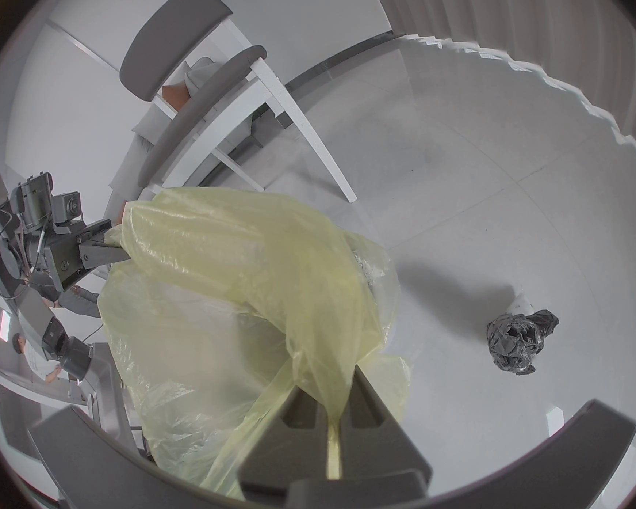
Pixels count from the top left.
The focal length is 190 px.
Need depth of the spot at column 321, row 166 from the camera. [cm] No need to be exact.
70
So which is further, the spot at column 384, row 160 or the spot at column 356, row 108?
spot at column 356, row 108
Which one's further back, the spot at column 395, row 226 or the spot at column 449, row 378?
spot at column 395, row 226
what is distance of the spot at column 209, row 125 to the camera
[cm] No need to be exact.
29
